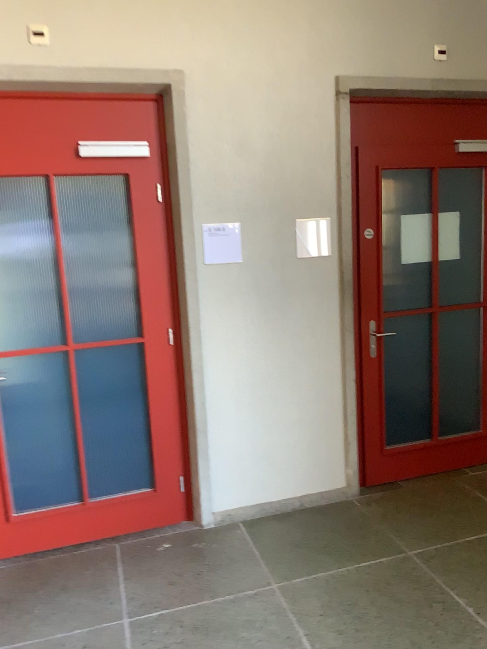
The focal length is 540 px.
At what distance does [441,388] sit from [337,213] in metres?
1.37

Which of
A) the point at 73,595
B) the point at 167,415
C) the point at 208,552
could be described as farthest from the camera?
the point at 167,415

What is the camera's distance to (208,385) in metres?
3.03

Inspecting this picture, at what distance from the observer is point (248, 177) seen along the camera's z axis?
2.94 m

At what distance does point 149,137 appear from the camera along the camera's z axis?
2811mm

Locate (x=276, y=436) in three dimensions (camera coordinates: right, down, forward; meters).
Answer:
(0.20, 0.70, 3.19)

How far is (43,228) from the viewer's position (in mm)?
2809

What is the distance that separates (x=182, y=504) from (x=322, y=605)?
41.6 inches

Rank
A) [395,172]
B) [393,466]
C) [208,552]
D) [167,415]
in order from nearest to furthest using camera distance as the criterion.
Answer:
[208,552]
[167,415]
[395,172]
[393,466]

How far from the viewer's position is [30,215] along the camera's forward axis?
142 inches

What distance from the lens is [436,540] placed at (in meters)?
2.82

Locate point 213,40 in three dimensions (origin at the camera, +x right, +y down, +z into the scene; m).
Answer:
(-0.15, -1.42, 2.78)

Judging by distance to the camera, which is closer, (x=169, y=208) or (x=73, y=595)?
(x=73, y=595)

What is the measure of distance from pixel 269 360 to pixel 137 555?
1253mm

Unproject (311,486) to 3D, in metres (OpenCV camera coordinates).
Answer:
(0.42, 1.03, 3.30)

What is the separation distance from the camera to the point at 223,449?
3105mm

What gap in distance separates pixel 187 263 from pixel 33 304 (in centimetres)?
132

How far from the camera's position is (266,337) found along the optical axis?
3086mm

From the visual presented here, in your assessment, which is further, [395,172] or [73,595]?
[395,172]

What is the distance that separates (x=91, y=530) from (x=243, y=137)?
7.55 ft

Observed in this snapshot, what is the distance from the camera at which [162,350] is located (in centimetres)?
300

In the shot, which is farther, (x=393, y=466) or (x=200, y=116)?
(x=393, y=466)

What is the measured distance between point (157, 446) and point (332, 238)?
155 centimetres
